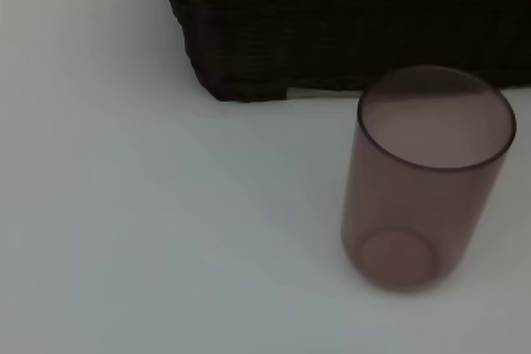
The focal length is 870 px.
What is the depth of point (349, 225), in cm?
44.2
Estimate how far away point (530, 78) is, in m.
0.534
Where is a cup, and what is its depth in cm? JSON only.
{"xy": [427, 178], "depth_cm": 37.5}
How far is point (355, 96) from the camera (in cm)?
54.8
